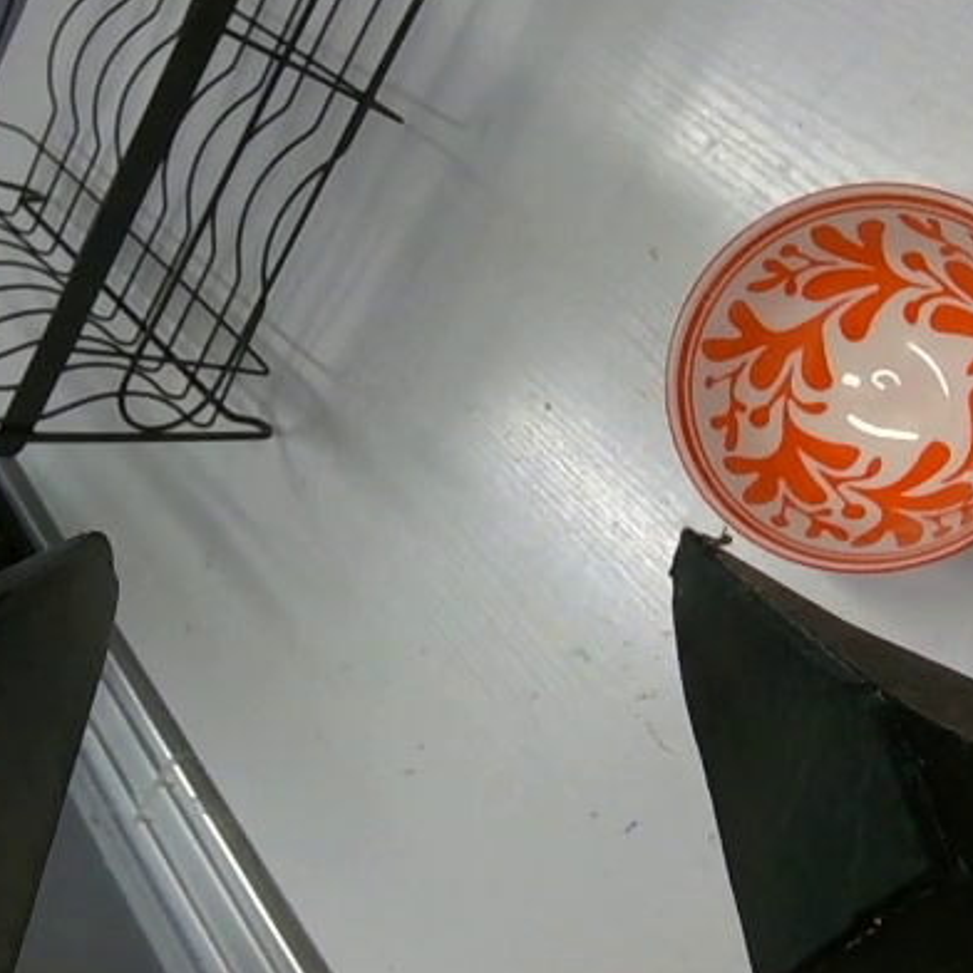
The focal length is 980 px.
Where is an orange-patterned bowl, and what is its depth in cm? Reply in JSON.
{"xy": [877, 356], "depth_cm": 32.2}
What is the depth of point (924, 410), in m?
0.312
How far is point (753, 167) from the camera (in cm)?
36.3
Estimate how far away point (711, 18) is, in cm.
37.4
